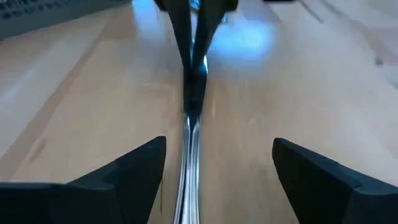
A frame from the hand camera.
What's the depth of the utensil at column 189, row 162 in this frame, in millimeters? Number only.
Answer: 121
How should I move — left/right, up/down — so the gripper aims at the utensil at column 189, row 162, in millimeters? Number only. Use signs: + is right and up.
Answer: -17, -13
